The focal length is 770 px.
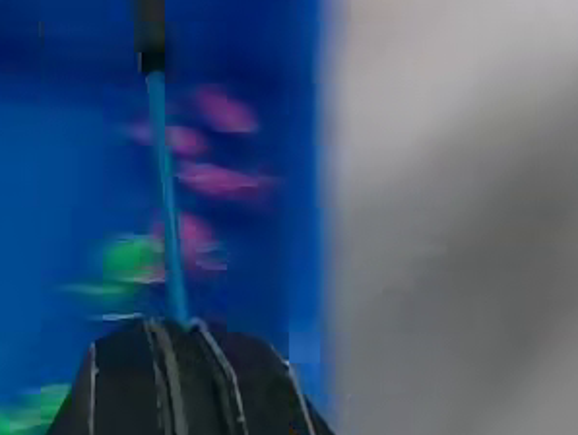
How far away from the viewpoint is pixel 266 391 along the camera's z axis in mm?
70

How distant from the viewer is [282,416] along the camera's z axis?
68 mm

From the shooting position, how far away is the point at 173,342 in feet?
0.26

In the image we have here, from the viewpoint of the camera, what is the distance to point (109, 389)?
0.226 feet

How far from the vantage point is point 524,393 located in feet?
0.95

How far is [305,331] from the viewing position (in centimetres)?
22.7

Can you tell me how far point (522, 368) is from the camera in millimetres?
299

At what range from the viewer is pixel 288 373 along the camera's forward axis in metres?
0.07
